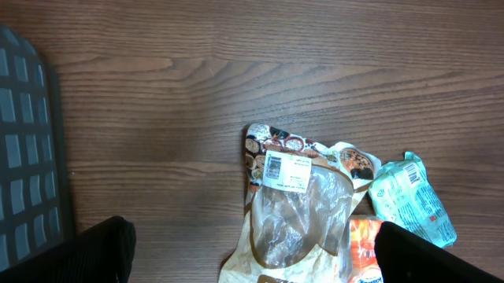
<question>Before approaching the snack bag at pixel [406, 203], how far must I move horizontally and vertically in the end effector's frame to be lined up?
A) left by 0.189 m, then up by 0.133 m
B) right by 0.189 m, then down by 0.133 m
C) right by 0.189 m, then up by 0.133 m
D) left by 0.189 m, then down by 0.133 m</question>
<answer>B</answer>
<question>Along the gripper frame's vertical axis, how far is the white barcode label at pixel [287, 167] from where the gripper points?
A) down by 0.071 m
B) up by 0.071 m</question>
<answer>A</answer>
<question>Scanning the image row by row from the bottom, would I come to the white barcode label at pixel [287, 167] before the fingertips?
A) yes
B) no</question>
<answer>B</answer>
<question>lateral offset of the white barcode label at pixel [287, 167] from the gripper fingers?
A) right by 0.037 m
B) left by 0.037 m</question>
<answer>A</answer>
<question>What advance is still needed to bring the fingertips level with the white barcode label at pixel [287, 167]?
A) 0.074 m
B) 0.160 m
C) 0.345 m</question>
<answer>B</answer>
